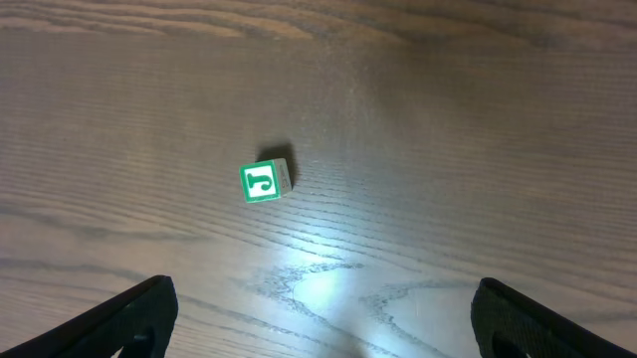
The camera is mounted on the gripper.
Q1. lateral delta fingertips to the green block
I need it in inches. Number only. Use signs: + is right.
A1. -1.6

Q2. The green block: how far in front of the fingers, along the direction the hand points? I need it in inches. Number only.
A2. 5.9

